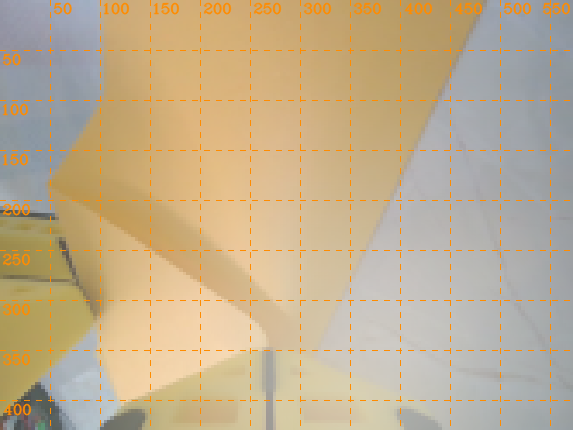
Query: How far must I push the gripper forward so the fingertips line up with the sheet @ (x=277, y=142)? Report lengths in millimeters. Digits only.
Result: 12
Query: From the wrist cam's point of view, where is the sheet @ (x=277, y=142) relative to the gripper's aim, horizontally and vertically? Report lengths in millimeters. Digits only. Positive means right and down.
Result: +1, -54
